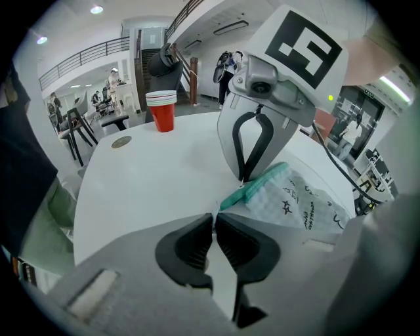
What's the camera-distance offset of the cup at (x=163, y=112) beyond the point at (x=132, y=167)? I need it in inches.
2.4
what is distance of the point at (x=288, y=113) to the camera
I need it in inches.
3.3
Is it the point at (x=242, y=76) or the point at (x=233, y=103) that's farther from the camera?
point at (x=233, y=103)
